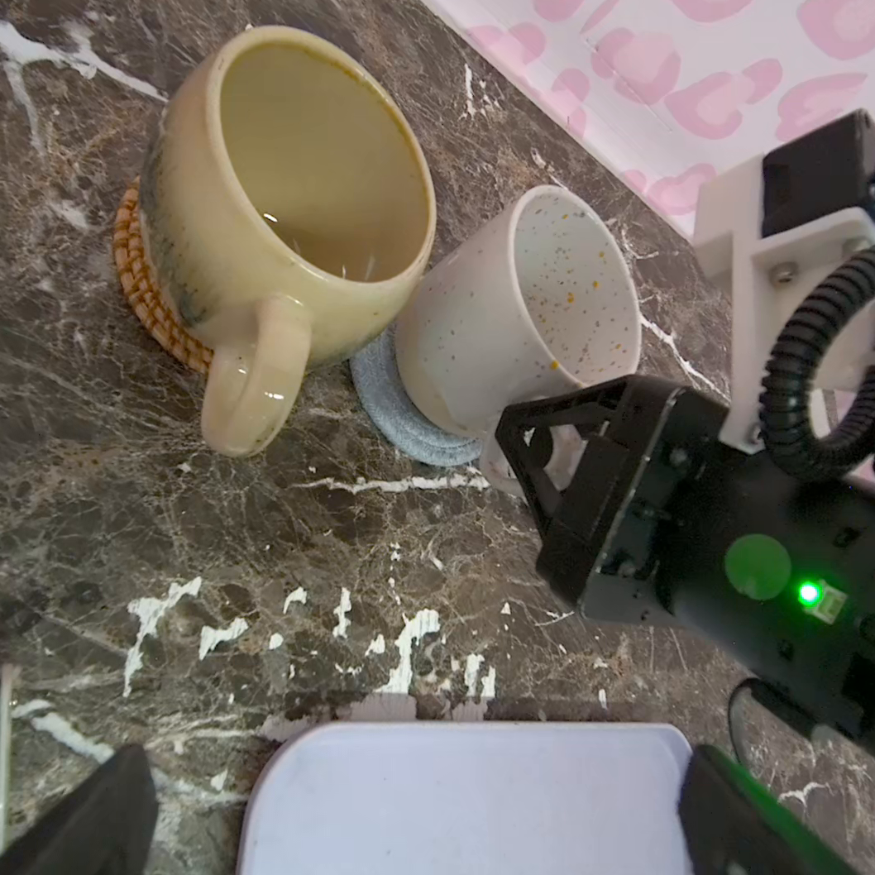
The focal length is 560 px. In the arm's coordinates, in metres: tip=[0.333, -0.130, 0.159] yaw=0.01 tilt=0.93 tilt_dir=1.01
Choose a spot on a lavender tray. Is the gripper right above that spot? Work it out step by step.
Lavender tray: pixel (465, 822)
Going straight down, the gripper lands at: (171, 699)
Error right in the picture ≈ 0.140 m
Error up in the picture ≈ -0.062 m
Picture right, in the arm's axes = (cos(yaw), sin(yaw)) = (cos(0.01), sin(0.01)) = (1.000, 0.010)
Picture up, in the arm's axes = (-sin(yaw), cos(yaw)) = (-0.010, 1.000)
Move = error right × picture right + error up × picture up = 0.140 × (1.000, 0.010) + (-0.062) × (-0.010, 1.000) = (0.141, -0.061) m
Target = tip + move = (0.333, -0.130) + (0.141, -0.061) = (0.474, -0.191) m
Distance to move = √(0.141² + (-0.061)²) = 0.154 m
Lined up (within 0.02 m)? 0.154 ≥ 0.02, so no
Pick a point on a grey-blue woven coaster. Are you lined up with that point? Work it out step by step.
Grey-blue woven coaster: pixel (394, 403)
Going straight down, the gripper lands at: (171, 699)
Error right in the picture ≈ 0.094 m
Error up in the picture ≈ 0.129 m
Picture right, in the arm's axes = (cos(yaw), sin(yaw)) = (cos(0.01), sin(0.01)) = (1.000, 0.010)
Picture up, in the arm's axes = (-sin(yaw), cos(yaw)) = (-0.010, 1.000)
Move = error right × picture right + error up × picture up = 0.094 × (1.000, 0.010) + 0.129 × (-0.010, 1.000) = (0.093, 0.130) m
Target = tip + move = (0.333, -0.130) + (0.093, 0.130) = (0.426, 0.000) m
Distance to move = √(0.093² + 0.130²) = 0.160 m
Lined up (within 0.02 m)? 0.160 ≥ 0.02, so no
